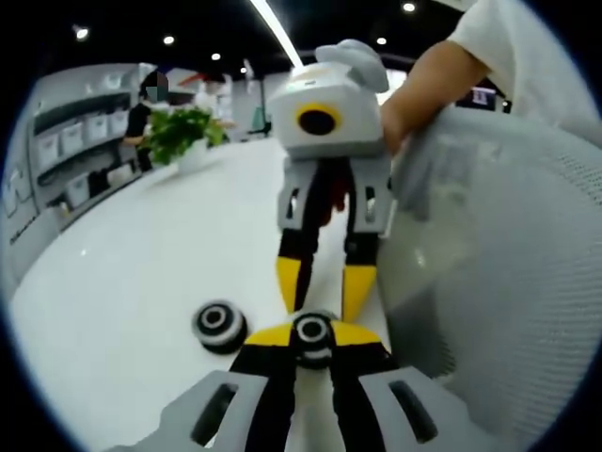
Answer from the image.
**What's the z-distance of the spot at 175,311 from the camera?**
About 152 mm from the camera.

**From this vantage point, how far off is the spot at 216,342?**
I'd estimate 113 mm.

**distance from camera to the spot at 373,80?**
About 97 mm from the camera.

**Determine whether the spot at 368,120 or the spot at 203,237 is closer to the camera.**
The spot at 368,120 is closest.

